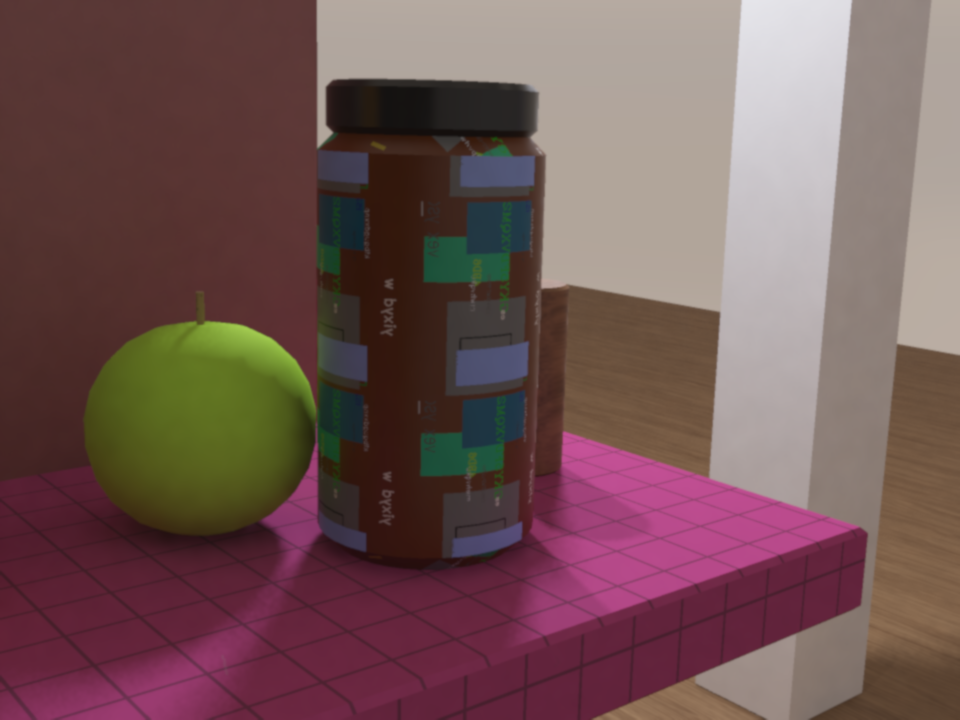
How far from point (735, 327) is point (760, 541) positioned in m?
1.48

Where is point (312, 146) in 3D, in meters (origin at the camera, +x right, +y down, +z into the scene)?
(-0.069, -0.088, 0.478)

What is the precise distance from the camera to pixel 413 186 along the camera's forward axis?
1.031ft

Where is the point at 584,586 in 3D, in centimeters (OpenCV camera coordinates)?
(3.0, 6.5, 33.4)

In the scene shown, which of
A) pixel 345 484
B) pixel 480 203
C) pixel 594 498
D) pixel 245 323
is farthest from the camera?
pixel 245 323

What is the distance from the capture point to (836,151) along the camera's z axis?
64.59 inches

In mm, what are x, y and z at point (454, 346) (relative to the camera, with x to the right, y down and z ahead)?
(-7, -4, 324)

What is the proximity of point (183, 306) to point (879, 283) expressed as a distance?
1502 mm

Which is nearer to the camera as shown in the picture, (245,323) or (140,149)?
(140,149)

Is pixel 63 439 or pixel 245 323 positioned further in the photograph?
pixel 245 323

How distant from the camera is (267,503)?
1.161 ft

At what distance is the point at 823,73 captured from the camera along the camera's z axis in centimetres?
164.3

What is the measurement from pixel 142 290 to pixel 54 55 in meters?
0.09

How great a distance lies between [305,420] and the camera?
0.36 meters

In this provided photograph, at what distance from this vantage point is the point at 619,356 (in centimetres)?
472.5

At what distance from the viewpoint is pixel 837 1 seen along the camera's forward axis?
5.294 ft

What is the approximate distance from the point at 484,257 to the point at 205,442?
9.7cm

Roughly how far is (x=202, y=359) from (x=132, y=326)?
0.359ft

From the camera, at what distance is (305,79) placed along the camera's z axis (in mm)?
470

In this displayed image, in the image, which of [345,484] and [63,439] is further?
[63,439]

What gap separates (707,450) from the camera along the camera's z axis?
11.117 feet

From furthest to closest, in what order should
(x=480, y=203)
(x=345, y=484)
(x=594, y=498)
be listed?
1. (x=594, y=498)
2. (x=345, y=484)
3. (x=480, y=203)

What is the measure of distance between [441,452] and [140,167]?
18.1cm
